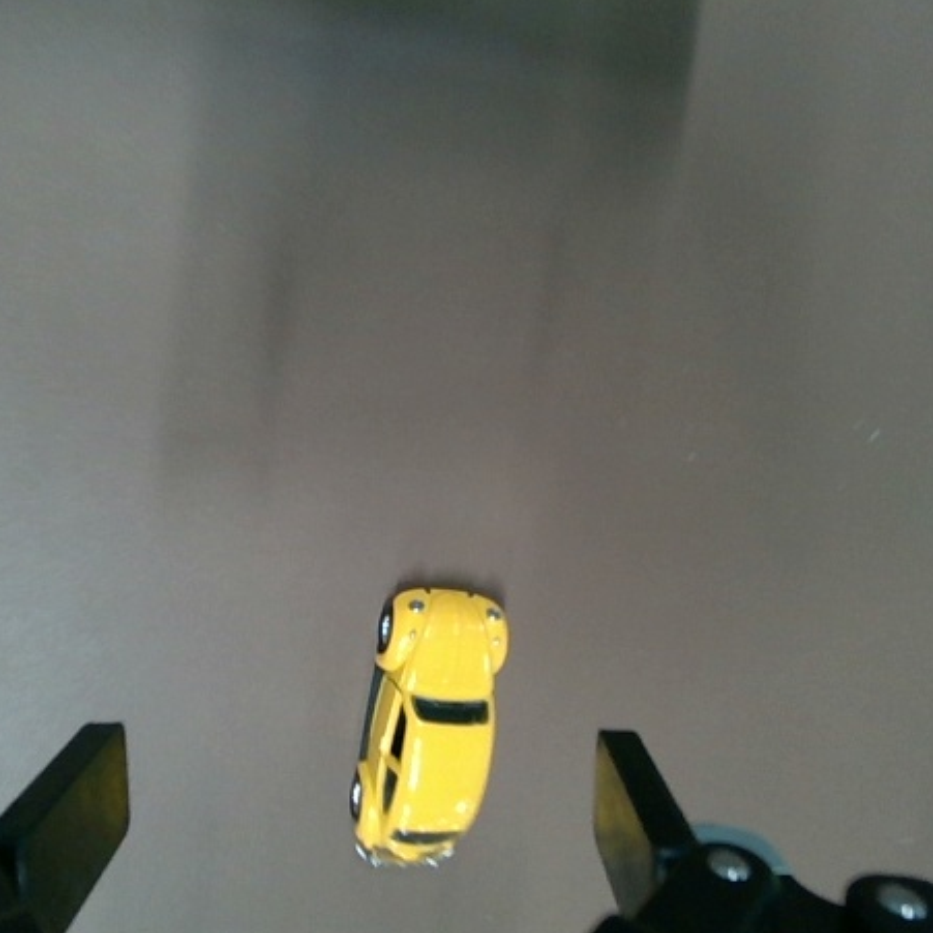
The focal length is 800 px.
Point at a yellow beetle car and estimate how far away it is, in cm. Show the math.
Pixel: (427, 735)
Opposite edges: (406, 863), (452, 589)
Span in the image = sqrt((452 - 406)^2 + (863 - 589)^2) = 278 px
True span: about 10.9 cm
Depth = focal length * true span / span in the image = 800 * 10.9 / 278 = 31.4 cm
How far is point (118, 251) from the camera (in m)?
0.269
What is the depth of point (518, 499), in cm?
31.8
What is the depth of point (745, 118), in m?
0.325
